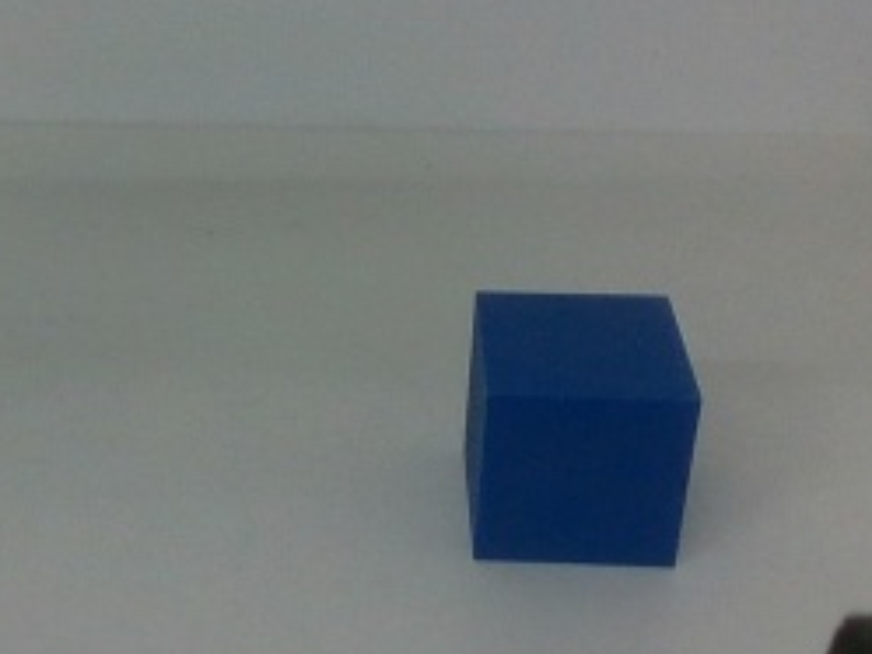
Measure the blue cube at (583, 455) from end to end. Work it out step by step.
Physical span ≈ 6.6 cm
Edges: (583, 295), (583, 561)
Span in pixels = 561 - 295 = 266 px
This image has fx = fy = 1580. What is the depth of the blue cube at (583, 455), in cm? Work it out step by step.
Distance = focal length * physical span / span in pixels = 1580 * 6.6 / 266 = 39.2 cm
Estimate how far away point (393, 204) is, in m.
0.578
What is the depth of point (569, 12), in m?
0.614
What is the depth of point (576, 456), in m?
0.374
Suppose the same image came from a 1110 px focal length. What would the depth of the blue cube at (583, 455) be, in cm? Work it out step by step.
Distance = focal length * physical span / span in pixels = 1110 * 6.6 / 266 = 27.5 cm
